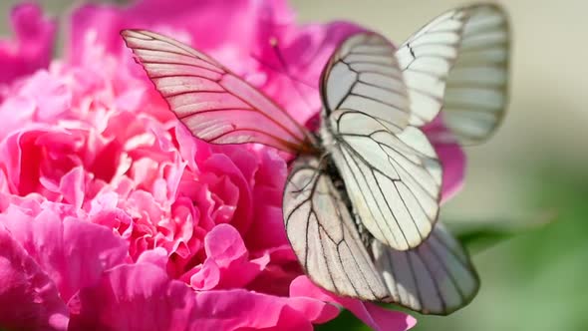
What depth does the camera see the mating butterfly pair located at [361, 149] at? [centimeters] That's 21.7 centimeters.
